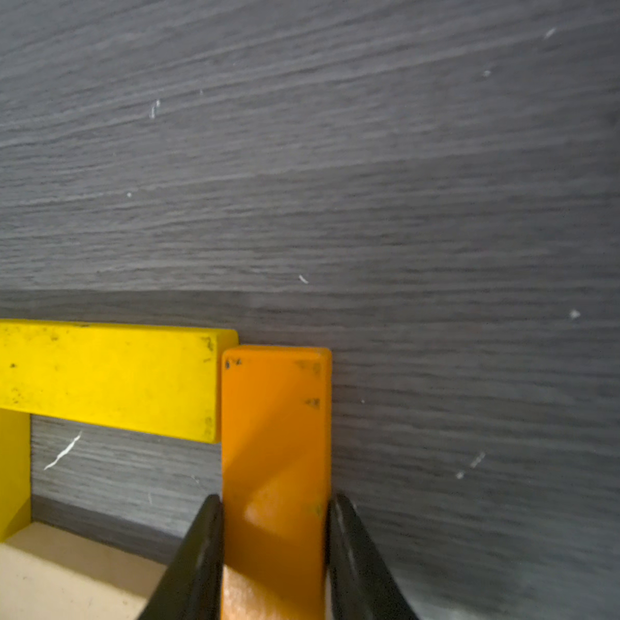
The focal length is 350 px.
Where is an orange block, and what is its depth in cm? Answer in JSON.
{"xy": [275, 430], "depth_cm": 8.5}
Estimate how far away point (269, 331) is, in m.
0.105
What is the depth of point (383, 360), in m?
0.094
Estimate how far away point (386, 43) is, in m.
0.092
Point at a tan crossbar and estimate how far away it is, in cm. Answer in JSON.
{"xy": [61, 570], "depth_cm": 11.7}
